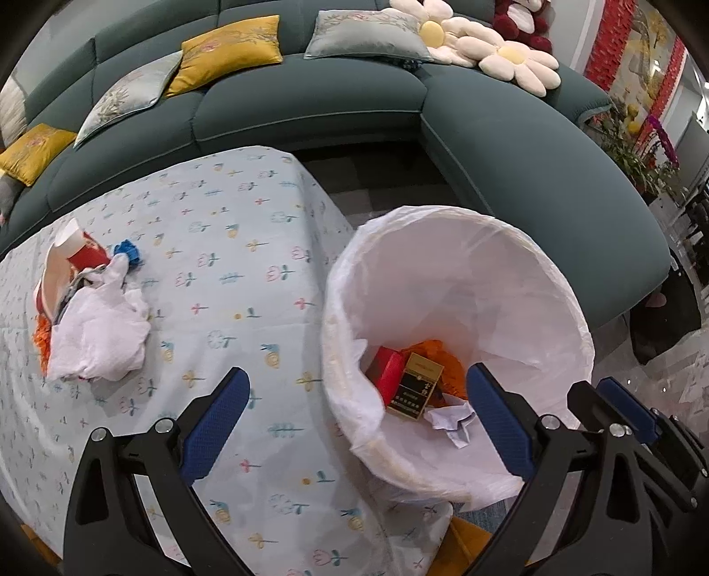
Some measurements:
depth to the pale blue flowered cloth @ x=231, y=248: 242 mm
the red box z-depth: 367 mm
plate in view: False
